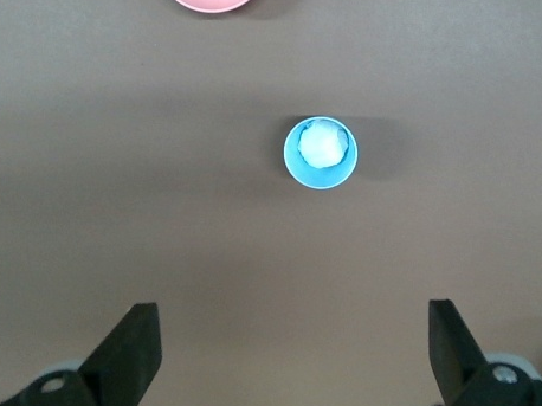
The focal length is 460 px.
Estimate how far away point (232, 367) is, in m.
0.62
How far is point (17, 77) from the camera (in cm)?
56.4
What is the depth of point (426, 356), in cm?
59.8
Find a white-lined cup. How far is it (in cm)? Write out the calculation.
Pixel: (322, 152)
Edges: (284, 152), (356, 152)
Apparent span = 356 − 284 = 72 px
Physical span ≈ 8.1 cm
Distance = focal length × physical span / apparent span = 460 × 8.1 / 72 = 51.8 cm
